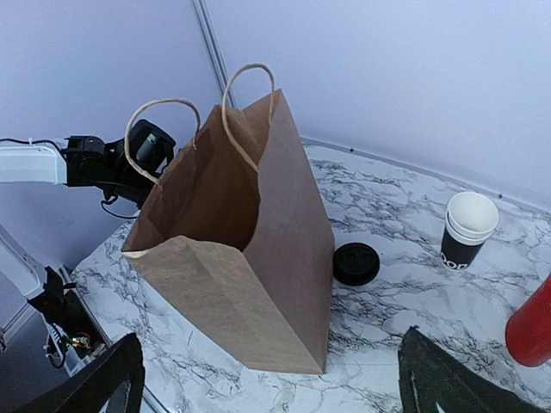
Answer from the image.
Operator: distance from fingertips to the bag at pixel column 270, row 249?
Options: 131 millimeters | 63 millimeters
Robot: 131 millimeters
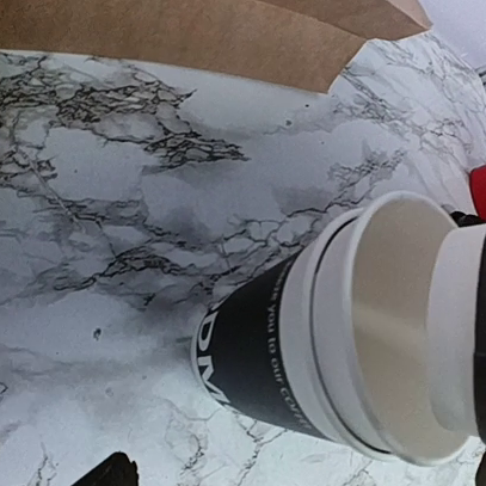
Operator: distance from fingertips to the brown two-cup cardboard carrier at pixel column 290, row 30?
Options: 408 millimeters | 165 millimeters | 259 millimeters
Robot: 259 millimeters
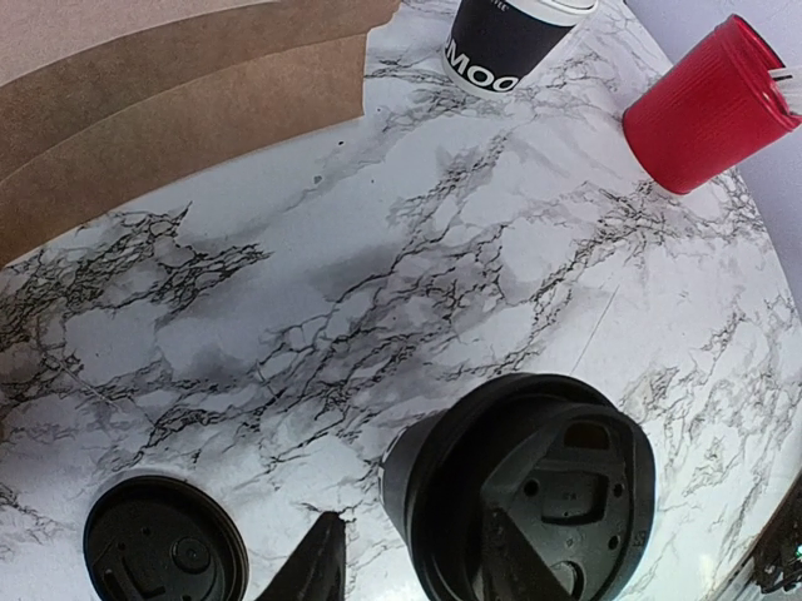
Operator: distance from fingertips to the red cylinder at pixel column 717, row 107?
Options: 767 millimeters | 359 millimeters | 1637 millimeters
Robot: 359 millimeters
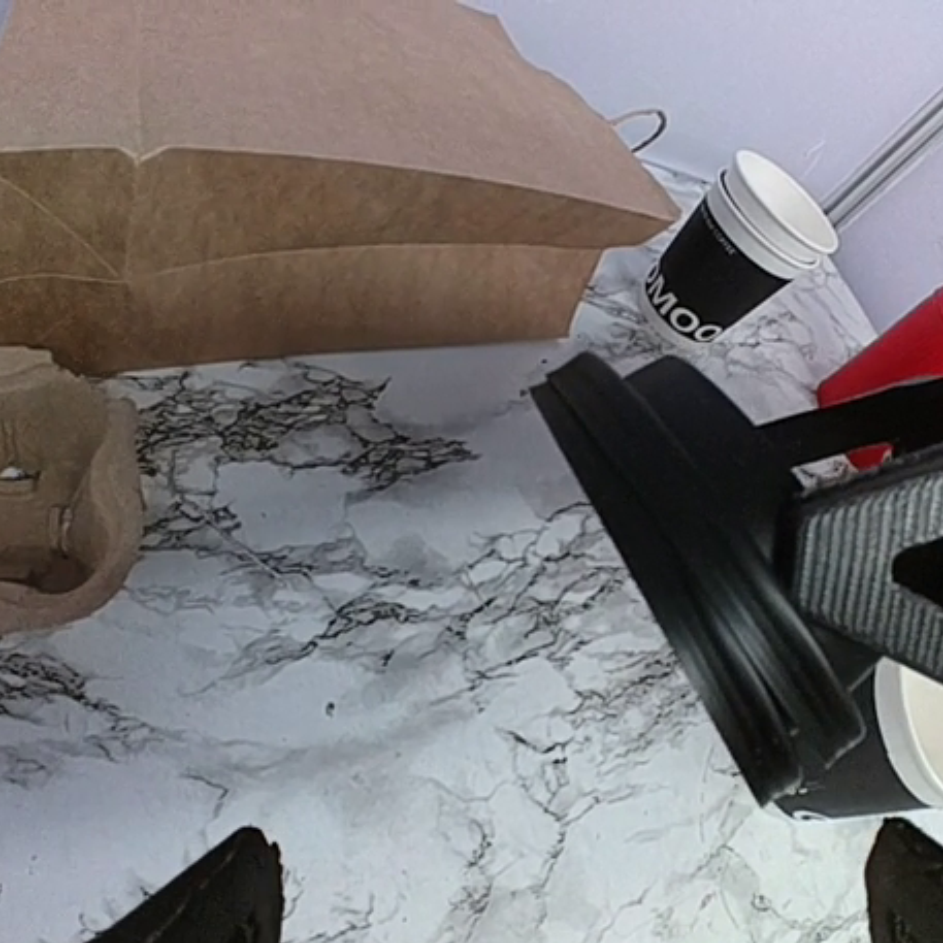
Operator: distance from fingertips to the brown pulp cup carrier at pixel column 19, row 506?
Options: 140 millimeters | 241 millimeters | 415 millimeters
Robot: 241 millimeters
